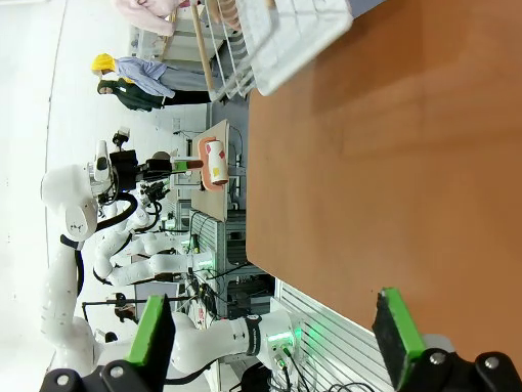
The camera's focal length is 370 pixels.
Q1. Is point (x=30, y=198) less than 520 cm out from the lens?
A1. Yes.

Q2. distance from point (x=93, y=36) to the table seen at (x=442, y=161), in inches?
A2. 157.9 in.

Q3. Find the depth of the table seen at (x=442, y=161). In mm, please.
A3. 487 mm.

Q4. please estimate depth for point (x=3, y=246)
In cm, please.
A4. 314.7 cm.

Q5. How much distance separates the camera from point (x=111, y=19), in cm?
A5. 353.8 cm.

